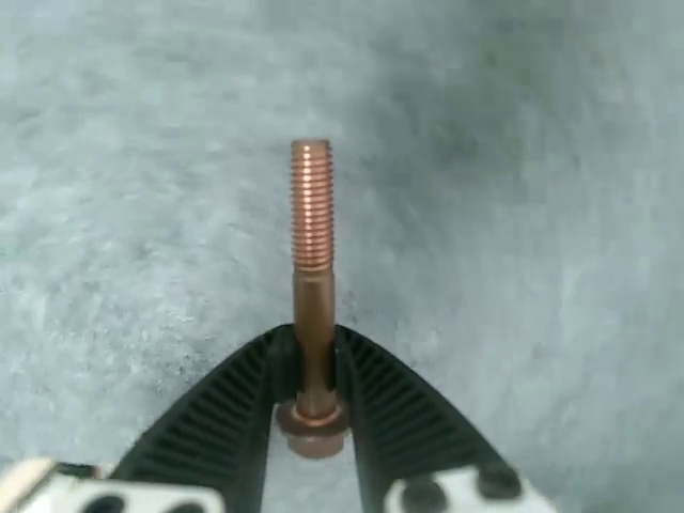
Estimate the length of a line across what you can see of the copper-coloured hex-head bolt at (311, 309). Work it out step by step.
True size: about 7.3 cm
Edges: (311, 140), (311, 456)
Apparent size = 456 - 140 = 316 px
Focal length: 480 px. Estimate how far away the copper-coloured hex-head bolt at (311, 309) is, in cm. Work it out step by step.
Depth = focal length * true size / apparent size = 480 * 7.3 / 316 = 11.1 cm
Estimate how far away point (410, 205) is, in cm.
20.6
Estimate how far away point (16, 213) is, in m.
0.19
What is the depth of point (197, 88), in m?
0.18
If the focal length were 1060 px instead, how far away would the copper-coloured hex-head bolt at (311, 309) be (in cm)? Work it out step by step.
Depth = focal length * true size / apparent size = 1060 * 7.3 / 316 = 24.5 cm
